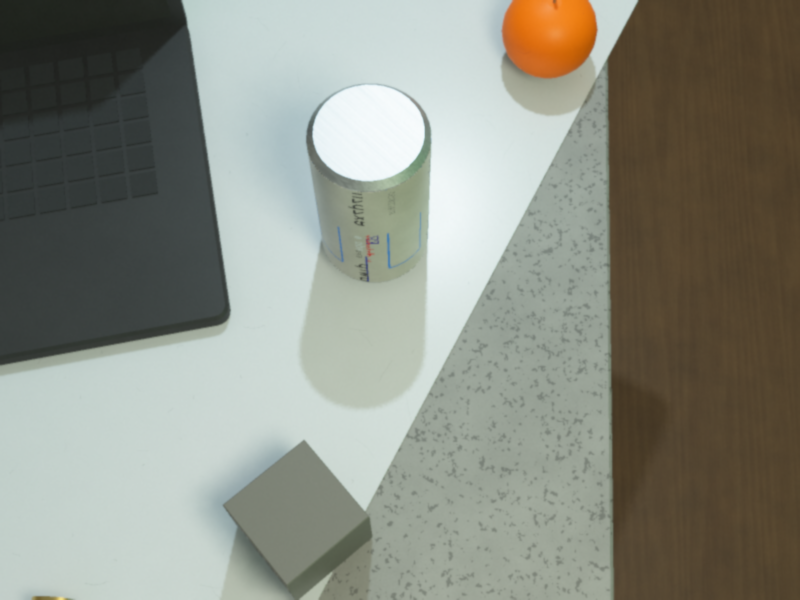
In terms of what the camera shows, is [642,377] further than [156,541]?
Yes

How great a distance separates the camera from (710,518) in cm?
124.4

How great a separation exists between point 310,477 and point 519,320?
0.560 ft

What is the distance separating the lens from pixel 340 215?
595mm

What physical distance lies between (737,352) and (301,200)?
79.5cm

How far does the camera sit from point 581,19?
2.246 feet

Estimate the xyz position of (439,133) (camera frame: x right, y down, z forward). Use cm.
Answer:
(2.6, -10.8, 71.2)

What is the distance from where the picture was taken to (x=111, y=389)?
2.115 ft

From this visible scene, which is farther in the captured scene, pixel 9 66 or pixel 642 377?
pixel 642 377

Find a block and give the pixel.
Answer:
(300, 519)

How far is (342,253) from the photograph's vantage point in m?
0.641

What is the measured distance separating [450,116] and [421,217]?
12.3 centimetres

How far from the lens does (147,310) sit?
25.65 inches

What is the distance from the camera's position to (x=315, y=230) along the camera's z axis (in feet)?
2.248

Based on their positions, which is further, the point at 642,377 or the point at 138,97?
the point at 642,377

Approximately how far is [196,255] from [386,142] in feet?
0.529

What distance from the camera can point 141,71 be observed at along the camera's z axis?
0.718 metres

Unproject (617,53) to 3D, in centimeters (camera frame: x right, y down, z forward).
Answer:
(29.7, -33.6, 149.7)
